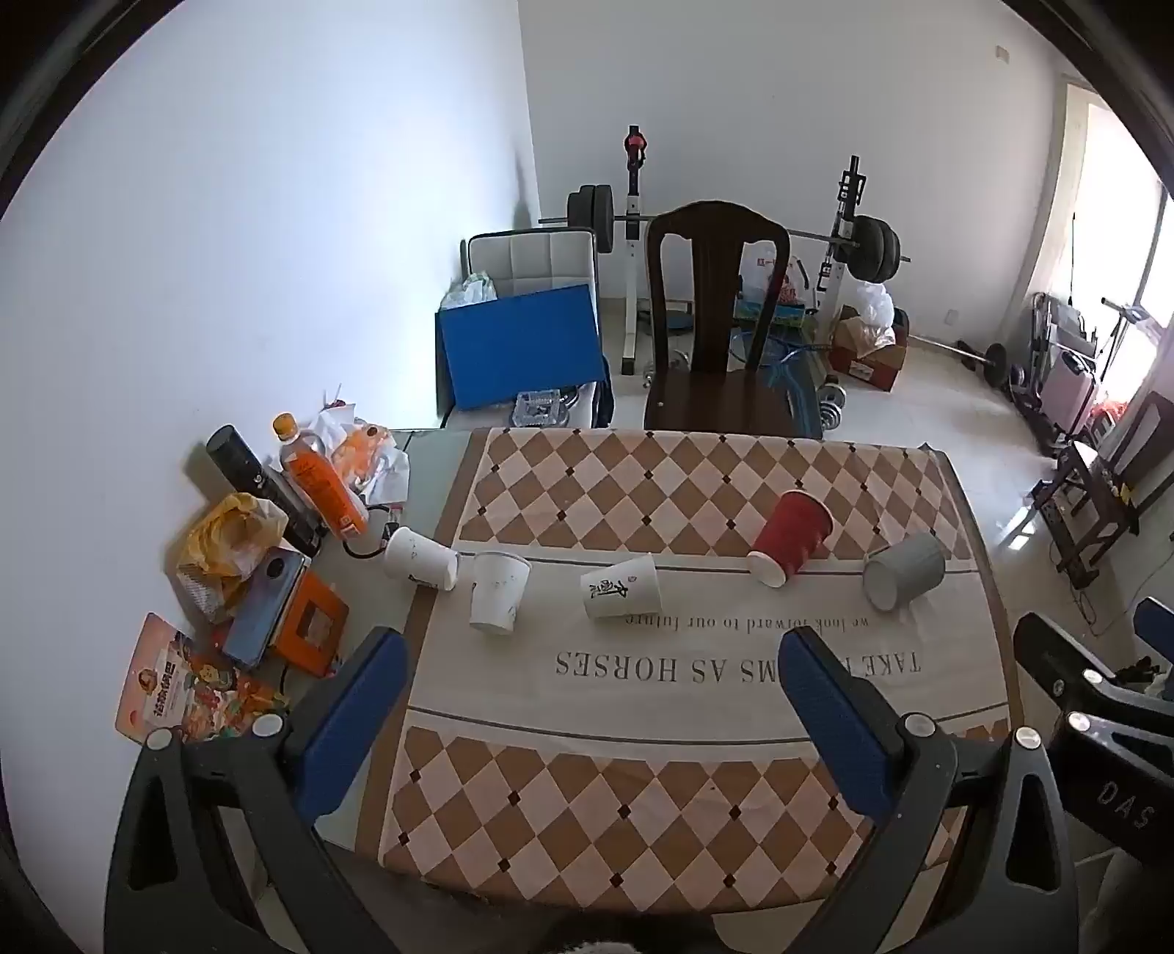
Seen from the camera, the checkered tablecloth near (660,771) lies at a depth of 16.7 inches.
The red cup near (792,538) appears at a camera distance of 20.6 inches.
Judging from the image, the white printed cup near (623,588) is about 3.5 inches long.
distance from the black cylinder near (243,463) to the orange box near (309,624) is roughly 9.0 inches
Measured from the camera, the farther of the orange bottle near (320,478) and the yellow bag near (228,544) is the orange bottle.
